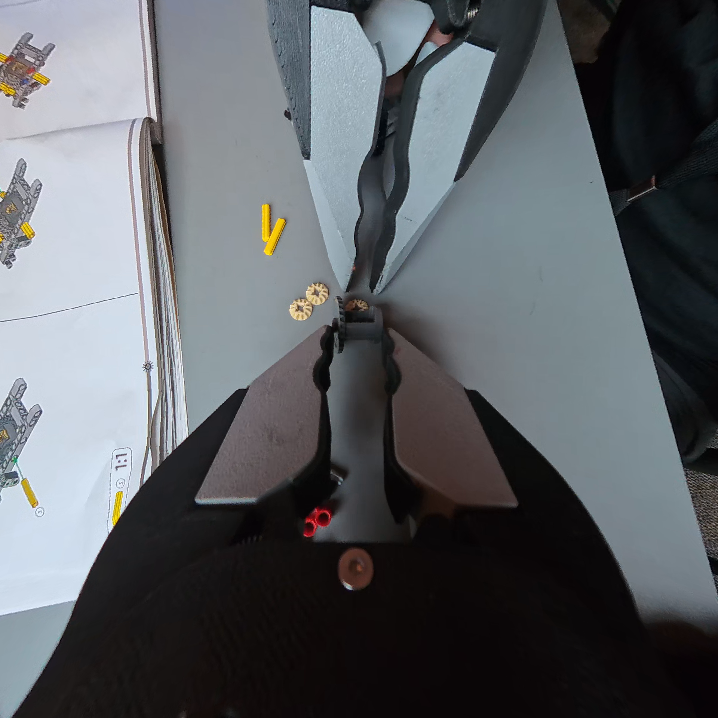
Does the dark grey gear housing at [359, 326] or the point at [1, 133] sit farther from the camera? The point at [1, 133]
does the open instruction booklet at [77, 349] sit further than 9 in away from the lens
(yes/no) No
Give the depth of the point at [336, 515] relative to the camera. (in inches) About 5.9 in
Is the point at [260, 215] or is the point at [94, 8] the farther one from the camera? The point at [94, 8]
